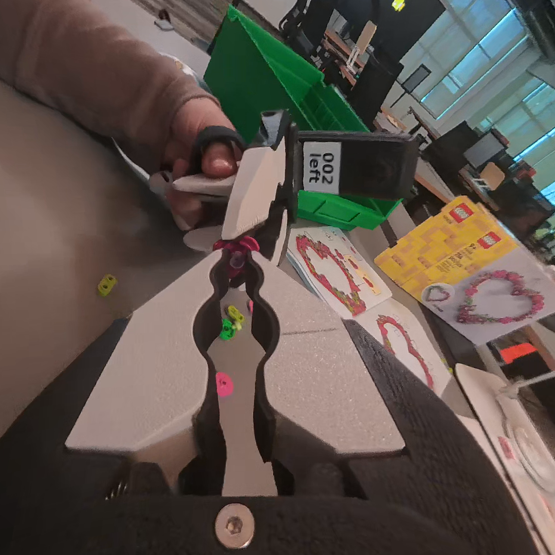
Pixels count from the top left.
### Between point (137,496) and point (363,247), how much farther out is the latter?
19.1 in

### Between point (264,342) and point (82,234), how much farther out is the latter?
4.5 in

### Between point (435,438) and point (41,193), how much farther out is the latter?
5.8 in

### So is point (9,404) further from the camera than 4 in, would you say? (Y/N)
Y

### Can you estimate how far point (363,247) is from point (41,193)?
16.8 in

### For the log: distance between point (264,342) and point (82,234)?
7.0 in

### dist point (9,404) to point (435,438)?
6.6 in

